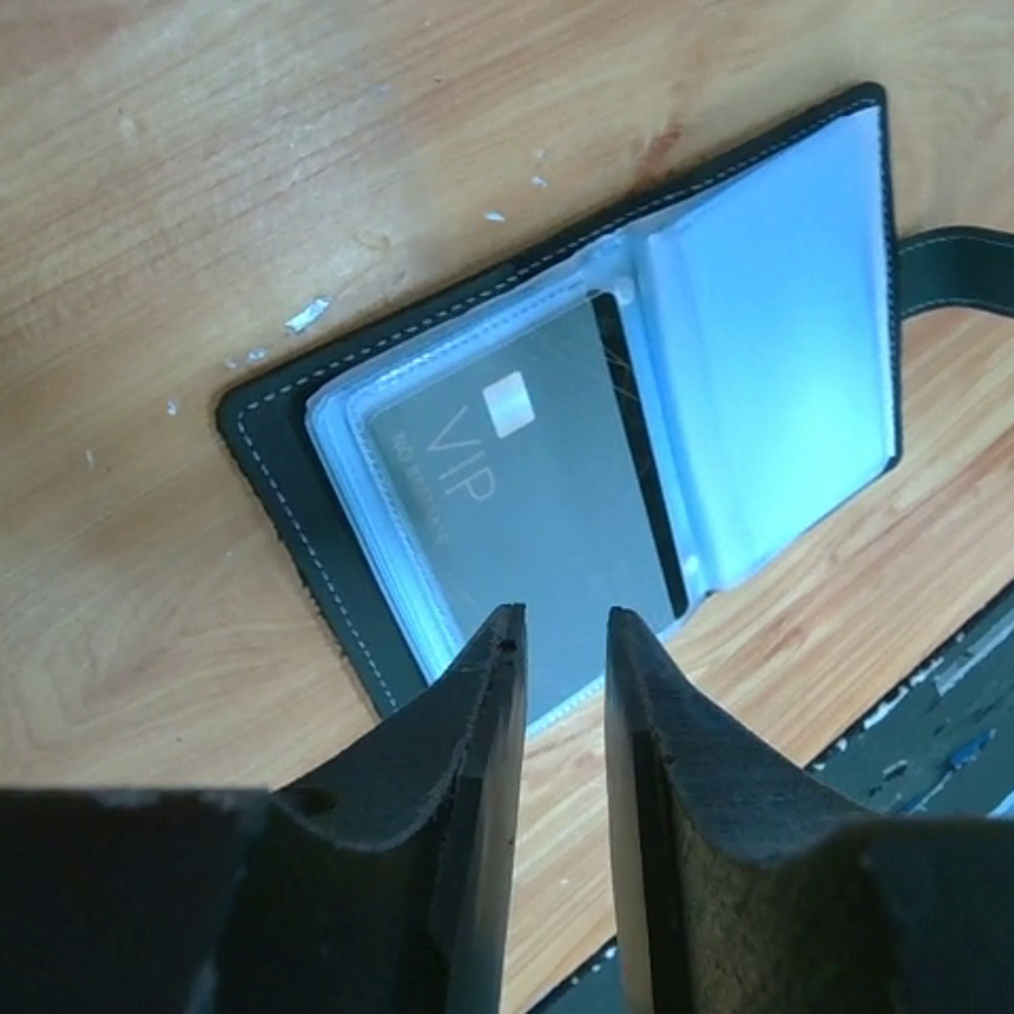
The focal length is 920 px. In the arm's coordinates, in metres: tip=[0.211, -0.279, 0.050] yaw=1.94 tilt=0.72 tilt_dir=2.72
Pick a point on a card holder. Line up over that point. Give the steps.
Card holder: pixel (565, 444)
Spot straight below the gripper: (465, 542)
Error right in the image ≈ 0.021 m
Error up in the image ≈ 0.016 m
Image right, in the arm's axes = (cos(yaw), sin(yaw)) = (cos(1.94), sin(1.94)) = (-0.361, 0.933)
Image up, in the arm's axes = (-sin(yaw), cos(yaw)) = (-0.933, -0.361)
Move = error right × image right + error up × image up = 0.021 × (-0.361, 0.933) + 0.016 × (-0.933, -0.361) = (-0.023, 0.014) m
Goal = tip + move = (0.211, -0.279) + (-0.023, 0.014) = (0.188, -0.265) m
Distance to move = √((-0.023)² + 0.014²) = 0.027 m
Lined up already (within 0.02 m)? 0.027 ≥ 0.02, so no
